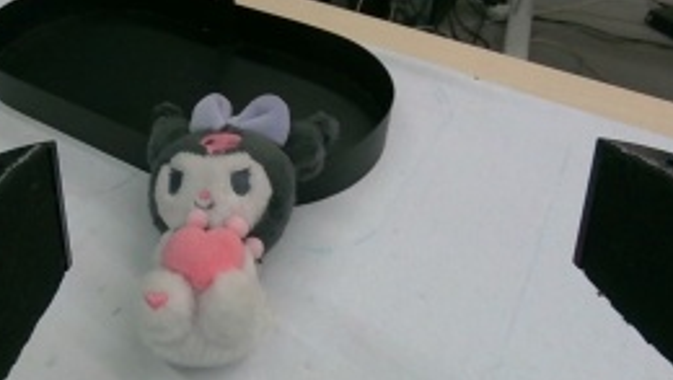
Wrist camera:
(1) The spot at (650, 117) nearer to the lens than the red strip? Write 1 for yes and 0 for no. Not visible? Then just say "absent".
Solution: absent
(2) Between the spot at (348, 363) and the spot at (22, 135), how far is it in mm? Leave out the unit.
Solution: 232
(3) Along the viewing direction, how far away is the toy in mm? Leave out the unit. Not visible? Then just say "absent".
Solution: 210
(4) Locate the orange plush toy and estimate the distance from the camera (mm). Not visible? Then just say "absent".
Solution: absent
